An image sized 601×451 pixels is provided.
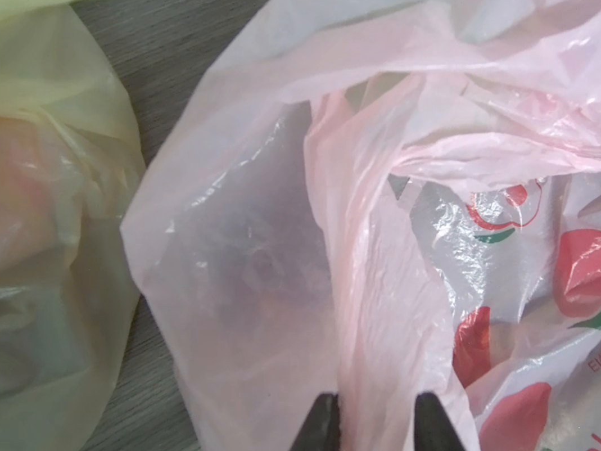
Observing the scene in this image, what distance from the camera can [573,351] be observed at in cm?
17.3

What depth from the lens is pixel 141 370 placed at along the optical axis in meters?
0.205

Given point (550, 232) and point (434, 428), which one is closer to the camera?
point (434, 428)

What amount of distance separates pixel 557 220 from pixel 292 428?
15.7cm

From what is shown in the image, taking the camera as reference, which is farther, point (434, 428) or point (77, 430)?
point (77, 430)

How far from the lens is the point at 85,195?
6.88 inches

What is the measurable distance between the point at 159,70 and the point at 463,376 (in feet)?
0.710

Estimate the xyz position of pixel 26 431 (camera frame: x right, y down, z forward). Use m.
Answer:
(-0.091, 0.065, 0.151)

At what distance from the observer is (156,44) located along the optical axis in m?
0.210

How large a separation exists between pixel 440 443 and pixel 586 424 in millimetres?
152

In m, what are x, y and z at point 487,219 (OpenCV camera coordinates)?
(0.096, -0.003, 0.179)

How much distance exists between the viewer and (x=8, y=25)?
142mm

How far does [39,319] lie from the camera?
16.2 cm

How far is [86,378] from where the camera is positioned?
17.0cm

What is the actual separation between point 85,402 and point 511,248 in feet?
0.662

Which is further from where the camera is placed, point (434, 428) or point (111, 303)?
point (111, 303)

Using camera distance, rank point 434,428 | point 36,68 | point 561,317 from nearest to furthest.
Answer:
point 434,428
point 36,68
point 561,317

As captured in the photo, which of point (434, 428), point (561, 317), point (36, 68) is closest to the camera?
point (434, 428)

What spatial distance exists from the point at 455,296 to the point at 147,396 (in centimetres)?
16.0

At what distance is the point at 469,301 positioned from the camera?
0.614 ft

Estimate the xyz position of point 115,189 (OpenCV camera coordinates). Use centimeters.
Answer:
(-7.9, -1.5, 18.3)

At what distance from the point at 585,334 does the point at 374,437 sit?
155 mm

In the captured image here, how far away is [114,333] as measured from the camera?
0.631 feet
